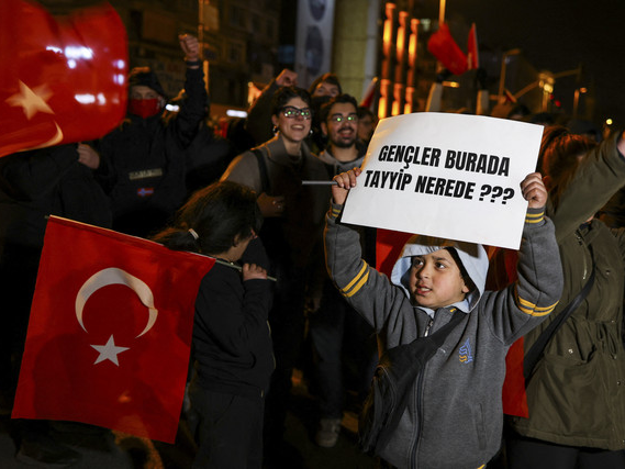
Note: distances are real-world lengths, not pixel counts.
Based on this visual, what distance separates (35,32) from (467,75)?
78.5m

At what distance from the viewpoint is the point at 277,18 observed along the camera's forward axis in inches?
1560

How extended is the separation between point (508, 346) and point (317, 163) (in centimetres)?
239

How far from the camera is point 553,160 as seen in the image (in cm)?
293

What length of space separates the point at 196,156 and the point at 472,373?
3251mm

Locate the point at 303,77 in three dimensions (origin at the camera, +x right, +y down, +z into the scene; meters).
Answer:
(-0.43, -7.62, 28.22)

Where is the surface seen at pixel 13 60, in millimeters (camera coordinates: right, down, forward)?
(-1046, -607, 2032)

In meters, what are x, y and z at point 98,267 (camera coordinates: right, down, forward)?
(-1.01, 0.15, 2.73)

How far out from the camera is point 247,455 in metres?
2.85

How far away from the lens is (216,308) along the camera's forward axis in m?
2.66

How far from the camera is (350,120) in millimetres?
4580

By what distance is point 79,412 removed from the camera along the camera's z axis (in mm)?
2815

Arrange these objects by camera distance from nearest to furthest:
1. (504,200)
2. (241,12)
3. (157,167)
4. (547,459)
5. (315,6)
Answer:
(504,200), (547,459), (157,167), (315,6), (241,12)

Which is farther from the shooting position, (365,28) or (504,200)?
(365,28)

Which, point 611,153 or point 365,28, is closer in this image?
point 611,153

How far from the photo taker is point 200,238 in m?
2.78

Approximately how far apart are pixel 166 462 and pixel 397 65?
4966cm

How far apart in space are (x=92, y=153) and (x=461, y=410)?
2953 millimetres

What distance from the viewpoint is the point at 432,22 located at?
7282cm

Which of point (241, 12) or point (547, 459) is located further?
point (241, 12)

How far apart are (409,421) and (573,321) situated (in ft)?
3.01

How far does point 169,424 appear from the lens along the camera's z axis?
2.77 meters

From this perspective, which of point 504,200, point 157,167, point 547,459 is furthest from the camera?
point 157,167
